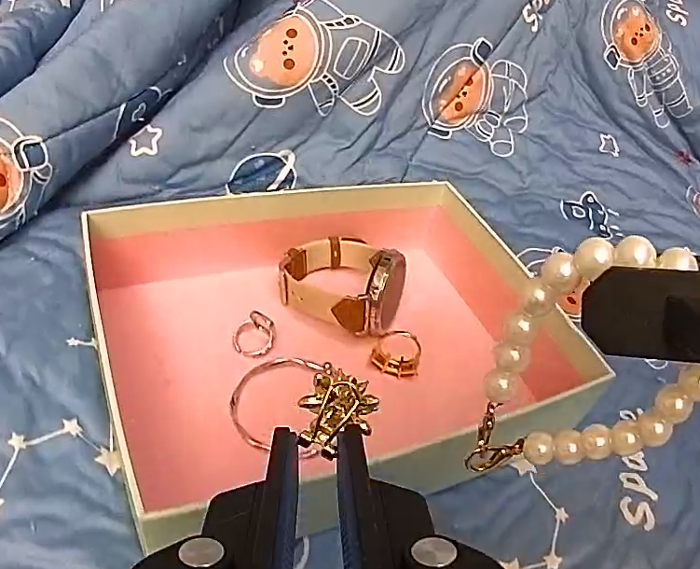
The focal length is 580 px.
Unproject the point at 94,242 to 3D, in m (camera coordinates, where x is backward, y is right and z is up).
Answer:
(-0.244, -0.117, 0.019)

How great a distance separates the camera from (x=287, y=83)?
0.334m

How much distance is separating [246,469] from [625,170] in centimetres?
41.9

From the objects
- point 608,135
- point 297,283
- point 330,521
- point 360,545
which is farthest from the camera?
point 608,135

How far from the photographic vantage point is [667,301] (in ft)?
0.334

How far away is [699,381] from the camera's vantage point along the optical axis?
11.0 centimetres

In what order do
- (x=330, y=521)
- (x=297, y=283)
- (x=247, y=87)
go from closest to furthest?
(x=330, y=521)
(x=297, y=283)
(x=247, y=87)

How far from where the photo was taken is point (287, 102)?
0.342 m

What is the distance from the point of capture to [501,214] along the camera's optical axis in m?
0.394

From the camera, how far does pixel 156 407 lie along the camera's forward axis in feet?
0.735

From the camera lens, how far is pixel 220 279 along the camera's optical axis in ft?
0.944

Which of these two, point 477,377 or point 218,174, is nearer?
point 477,377

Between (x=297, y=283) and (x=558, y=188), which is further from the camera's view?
(x=558, y=188)

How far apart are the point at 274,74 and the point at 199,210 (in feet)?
0.391

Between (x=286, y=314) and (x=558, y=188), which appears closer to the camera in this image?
(x=286, y=314)

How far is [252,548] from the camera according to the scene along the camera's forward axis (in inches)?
3.21

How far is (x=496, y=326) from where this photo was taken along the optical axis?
11.71 inches

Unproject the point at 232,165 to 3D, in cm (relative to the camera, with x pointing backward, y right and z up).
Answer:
(-34.9, -7.3, 7.5)

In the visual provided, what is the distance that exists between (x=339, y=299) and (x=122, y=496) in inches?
5.09

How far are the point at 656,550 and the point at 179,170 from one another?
332mm

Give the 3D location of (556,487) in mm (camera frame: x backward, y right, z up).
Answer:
(-235, 94, -91)

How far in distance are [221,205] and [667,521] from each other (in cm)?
26.5

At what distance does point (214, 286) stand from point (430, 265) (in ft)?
0.422
